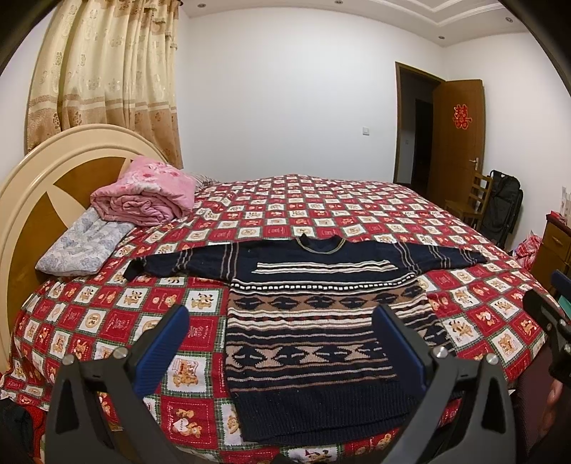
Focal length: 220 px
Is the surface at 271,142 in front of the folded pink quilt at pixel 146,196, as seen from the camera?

No.

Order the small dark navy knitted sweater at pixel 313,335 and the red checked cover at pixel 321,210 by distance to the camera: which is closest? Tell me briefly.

Should be the small dark navy knitted sweater.

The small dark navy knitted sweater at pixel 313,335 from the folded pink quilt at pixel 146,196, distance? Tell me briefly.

Somewhere around 85.4 cm.

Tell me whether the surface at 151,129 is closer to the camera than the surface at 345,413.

No.

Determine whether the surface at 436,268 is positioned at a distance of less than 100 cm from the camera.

Yes.

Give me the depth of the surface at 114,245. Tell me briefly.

Close to 64.1 cm.

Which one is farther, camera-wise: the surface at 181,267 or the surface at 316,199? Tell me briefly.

The surface at 316,199, it's more distant.

